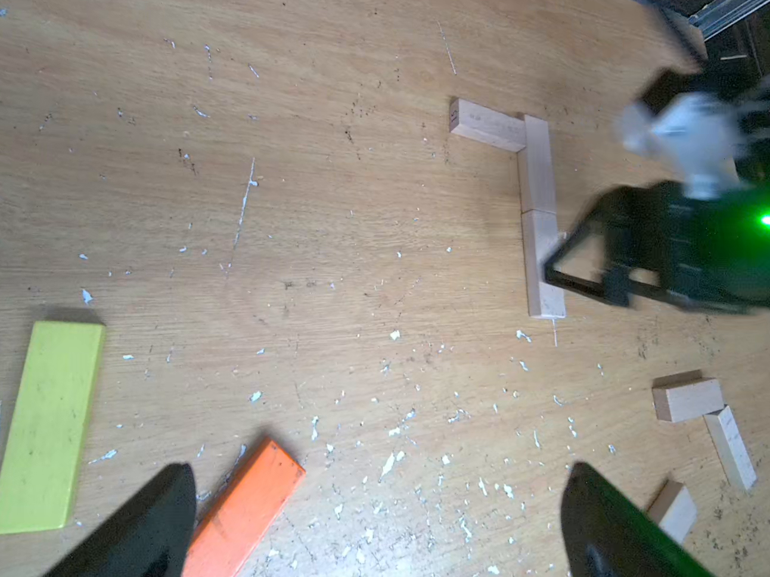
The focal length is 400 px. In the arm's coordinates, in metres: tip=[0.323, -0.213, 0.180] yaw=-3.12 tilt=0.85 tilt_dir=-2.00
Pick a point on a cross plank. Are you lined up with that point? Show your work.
Cross plank: at (485, 126)
Spot straight below the gripper: (245, 419)
Offset right in the picture ~ 0.187 m
Offset up in the picture ~ 0.224 m
Picture right, in the arm's axes = (cos(yaw), sin(yaw)) = (cos(-3.12), sin(-3.12)) = (-1.000, -0.022)
Picture up, in the arm's axes = (-sin(yaw), cos(yaw)) = (0.022, -1.000)
Move = offset right * picture right + offset up * picture up = 0.187 * (-1.000, -0.022) + 0.224 * (0.022, -1.000) = (-0.182, -0.228) m
New position = tip + move = (0.323, -0.213) + (-0.182, -0.228) = (0.141, -0.441) m
Length of the move = sqrt((-0.182)**2 + (-0.228)**2) = 0.292 m
Lined up (within 0.02 m)? 0.292 >= 0.02, so no
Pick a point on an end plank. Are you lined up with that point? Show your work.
End plank: at (548, 299)
Spot straight below the gripper: (245, 419)
Offset right in the picture ~ 0.243 m
Offset up in the picture ~ 0.083 m
Picture right, in the arm's axes = (cos(yaw), sin(yaw)) = (cos(-3.12), sin(-3.12)) = (-1.000, -0.022)
Picture up, in the arm's axes = (-sin(yaw), cos(yaw)) = (0.022, -1.000)
Move = offset right * picture right + offset up * picture up = 0.243 * (-1.000, -0.022) + 0.083 * (0.022, -1.000) = (-0.241, -0.088) m
New position = tip + move = (0.323, -0.213) + (-0.241, -0.088) = (0.082, -0.301) m
Length of the move = sqrt((-0.241)**2 + (-0.088)**2) = 0.257 m
Lined up (within 0.02 m)? 0.257 >= 0.02, so no
